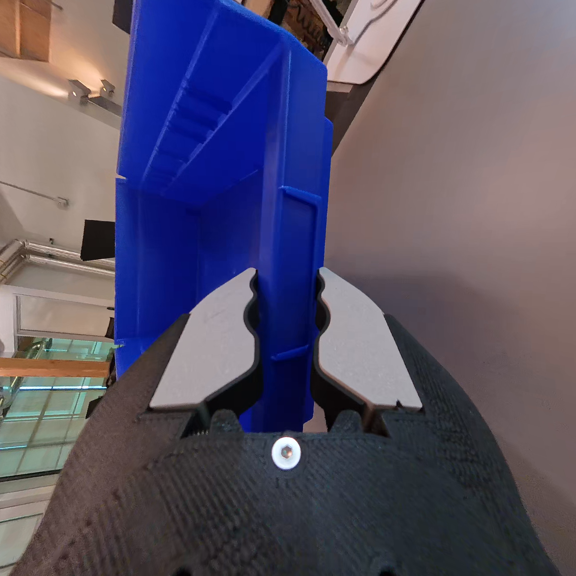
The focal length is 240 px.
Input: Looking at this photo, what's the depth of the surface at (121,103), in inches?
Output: 174.5 in
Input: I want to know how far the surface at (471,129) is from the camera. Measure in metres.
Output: 0.193 m
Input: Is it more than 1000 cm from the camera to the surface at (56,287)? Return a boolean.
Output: False
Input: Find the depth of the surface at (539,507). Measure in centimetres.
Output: 12.4 cm
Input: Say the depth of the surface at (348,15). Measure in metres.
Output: 0.392 m
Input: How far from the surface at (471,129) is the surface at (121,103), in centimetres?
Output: 624.0 cm
